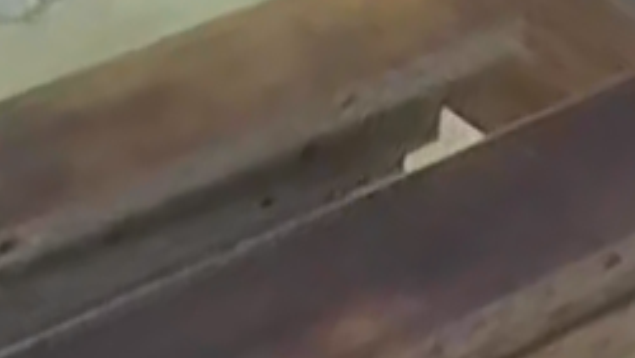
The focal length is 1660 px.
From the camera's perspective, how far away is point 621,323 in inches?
20.58

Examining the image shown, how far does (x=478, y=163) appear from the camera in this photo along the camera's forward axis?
53.0 cm

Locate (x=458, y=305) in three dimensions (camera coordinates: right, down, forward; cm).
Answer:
(4.0, 3.6, 47.8)

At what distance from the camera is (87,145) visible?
1.744ft

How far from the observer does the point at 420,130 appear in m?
0.588

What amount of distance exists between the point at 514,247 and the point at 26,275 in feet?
0.490

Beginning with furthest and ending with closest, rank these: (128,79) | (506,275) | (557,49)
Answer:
(557,49) > (128,79) > (506,275)

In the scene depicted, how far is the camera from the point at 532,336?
0.497 meters

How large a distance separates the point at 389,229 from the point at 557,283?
5.4 cm

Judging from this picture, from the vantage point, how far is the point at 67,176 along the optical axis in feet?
1.716

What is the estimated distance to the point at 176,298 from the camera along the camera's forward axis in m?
0.477

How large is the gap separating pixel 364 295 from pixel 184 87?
10.7 centimetres

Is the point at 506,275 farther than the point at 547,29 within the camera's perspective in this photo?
No

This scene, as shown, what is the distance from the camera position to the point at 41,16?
0.869m

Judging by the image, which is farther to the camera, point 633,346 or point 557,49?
point 557,49

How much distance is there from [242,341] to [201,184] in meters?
0.086

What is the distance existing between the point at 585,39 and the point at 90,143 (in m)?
0.280

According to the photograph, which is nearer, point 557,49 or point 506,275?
point 506,275

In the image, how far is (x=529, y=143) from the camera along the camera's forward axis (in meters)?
0.537

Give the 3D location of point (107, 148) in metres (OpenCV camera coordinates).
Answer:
(-0.067, -0.010, 0.533)

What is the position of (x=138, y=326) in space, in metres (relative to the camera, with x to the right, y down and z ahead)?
(-0.050, 0.042, 0.467)

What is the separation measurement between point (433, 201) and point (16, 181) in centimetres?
13.1

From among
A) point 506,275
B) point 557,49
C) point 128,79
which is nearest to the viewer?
point 506,275
